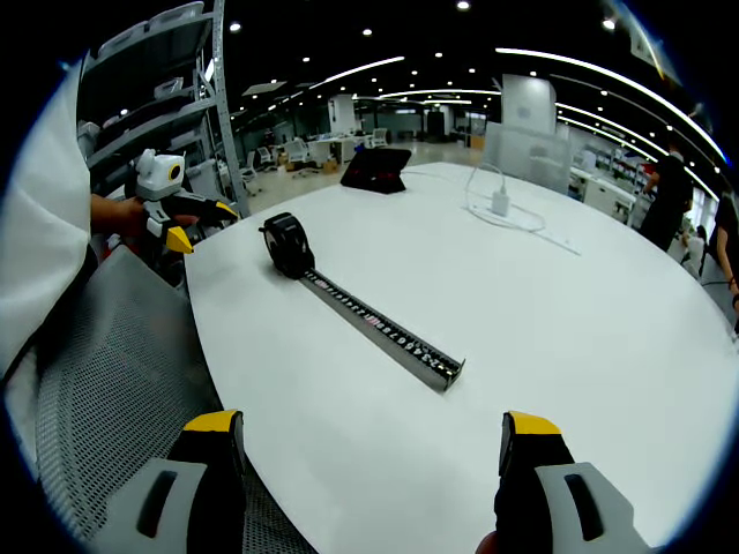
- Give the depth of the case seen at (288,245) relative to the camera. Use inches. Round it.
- 12 inches
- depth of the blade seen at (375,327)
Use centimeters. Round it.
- 24 centimeters
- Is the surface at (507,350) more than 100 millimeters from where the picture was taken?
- yep
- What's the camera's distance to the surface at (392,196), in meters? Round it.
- 0.53 meters
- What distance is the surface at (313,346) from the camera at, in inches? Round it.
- 9 inches
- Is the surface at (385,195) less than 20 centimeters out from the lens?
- nope
